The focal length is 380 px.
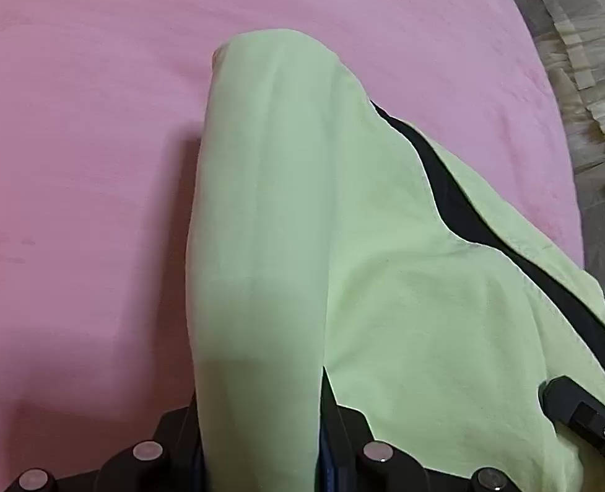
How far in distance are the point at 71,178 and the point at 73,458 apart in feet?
0.591

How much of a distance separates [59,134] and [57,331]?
0.432 ft

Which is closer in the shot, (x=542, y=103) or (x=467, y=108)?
(x=467, y=108)

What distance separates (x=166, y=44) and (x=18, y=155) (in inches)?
5.68

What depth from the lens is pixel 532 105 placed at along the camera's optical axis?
0.555 metres

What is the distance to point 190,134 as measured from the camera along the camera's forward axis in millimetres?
259

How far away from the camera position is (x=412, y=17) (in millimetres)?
442

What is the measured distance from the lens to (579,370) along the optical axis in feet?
0.691

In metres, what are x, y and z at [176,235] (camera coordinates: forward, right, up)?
(0.240, -0.081, 0.007)

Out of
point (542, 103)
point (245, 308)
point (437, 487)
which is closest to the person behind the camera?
point (437, 487)

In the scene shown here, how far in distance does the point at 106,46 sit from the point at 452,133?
0.362 meters

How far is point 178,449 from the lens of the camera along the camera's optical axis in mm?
75

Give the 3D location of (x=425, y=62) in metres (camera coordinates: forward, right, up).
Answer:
(0.421, 0.156, 0.227)

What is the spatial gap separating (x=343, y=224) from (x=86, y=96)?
0.200 m

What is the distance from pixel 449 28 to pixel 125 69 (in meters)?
0.474

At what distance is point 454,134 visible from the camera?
1.340 ft

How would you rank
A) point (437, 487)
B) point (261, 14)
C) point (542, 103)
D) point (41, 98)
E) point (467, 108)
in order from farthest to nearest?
point (542, 103)
point (467, 108)
point (261, 14)
point (41, 98)
point (437, 487)

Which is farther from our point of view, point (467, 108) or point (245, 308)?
point (467, 108)

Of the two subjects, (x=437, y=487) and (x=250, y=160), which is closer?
(x=437, y=487)

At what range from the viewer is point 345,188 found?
0.205 metres

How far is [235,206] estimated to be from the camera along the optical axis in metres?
0.101

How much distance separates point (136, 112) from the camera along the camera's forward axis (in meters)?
0.243

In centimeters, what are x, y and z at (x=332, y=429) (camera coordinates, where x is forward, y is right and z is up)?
(8.5, 0.8, -4.4)
